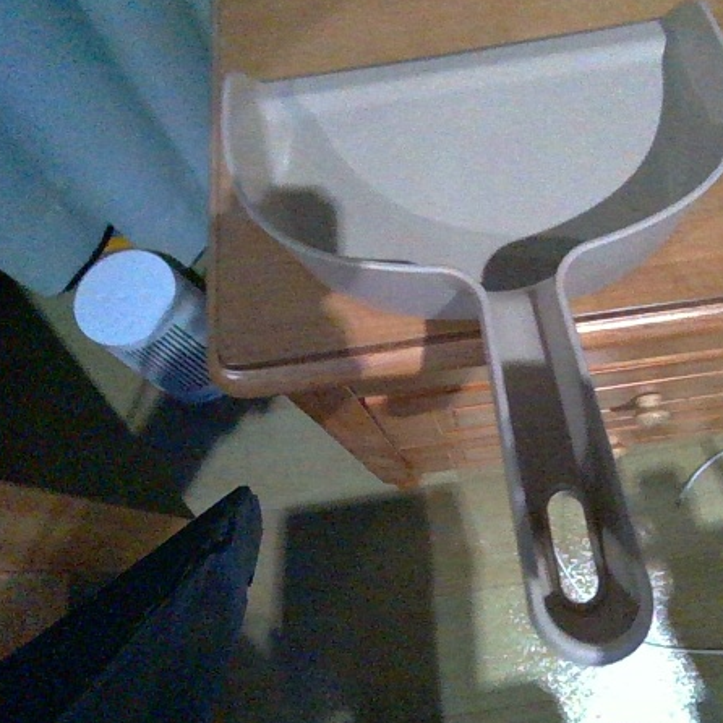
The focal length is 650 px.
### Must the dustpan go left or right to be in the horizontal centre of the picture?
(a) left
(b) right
a

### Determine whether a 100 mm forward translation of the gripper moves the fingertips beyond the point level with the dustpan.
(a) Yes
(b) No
b

